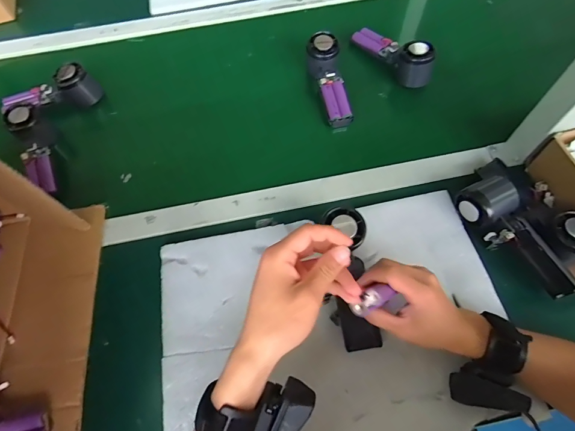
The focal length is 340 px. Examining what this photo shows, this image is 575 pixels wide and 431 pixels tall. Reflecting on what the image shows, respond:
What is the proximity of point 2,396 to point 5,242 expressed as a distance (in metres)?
0.202

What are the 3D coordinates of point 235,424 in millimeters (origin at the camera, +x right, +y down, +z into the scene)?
(-40, 160, 261)

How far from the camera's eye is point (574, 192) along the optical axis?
0.427 m

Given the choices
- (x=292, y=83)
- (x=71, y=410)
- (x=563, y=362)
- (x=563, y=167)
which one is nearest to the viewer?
(x=563, y=362)

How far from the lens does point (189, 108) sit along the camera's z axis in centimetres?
62.0

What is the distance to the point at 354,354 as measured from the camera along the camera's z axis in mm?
387

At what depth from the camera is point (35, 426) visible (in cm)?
35.3

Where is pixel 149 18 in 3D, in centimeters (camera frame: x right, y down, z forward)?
(-27.6, -39.2, 67.7)

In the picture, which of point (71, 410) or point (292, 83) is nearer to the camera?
point (71, 410)

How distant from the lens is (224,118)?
631mm

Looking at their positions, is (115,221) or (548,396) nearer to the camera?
(548,396)

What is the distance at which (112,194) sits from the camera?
0.509 m

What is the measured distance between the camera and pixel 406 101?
603 mm

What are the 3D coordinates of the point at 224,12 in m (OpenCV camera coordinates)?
(-0.125, -0.405, 0.681)

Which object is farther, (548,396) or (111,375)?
(111,375)

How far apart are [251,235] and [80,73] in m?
0.401

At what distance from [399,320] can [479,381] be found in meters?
0.107

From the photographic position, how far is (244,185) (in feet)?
2.148

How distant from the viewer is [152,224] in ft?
1.595

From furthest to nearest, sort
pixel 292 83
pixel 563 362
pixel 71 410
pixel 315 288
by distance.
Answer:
pixel 292 83 → pixel 71 410 → pixel 563 362 → pixel 315 288

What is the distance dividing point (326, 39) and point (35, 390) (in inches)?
24.60

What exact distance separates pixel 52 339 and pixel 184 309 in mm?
164

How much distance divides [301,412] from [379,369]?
0.131 meters
